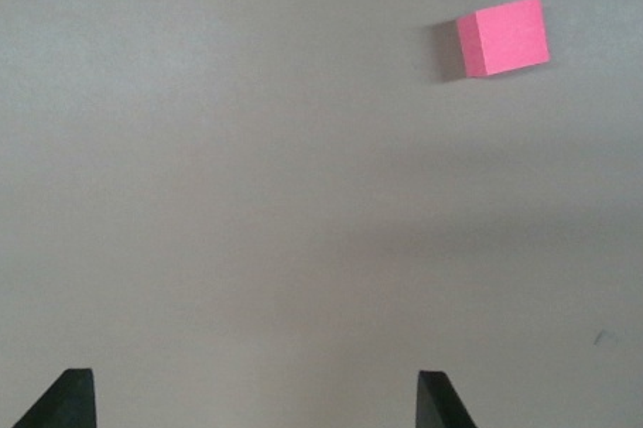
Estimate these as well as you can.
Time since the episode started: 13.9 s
Input: Move the end effector until it points at the red cube seen at [503, 38] — how far in each direction, sideways and vertical in millimeters? Use signs: + is right and down.
Output: 205, -175
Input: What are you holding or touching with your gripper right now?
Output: Nothing
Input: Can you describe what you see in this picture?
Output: A small bright pink block sits near the top right of a plain grey surface, with two dark gripper fingertips visible at the bottom edge.
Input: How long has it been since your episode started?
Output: 13.9 seconds
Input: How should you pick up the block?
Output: Grip it gently by opposite sides
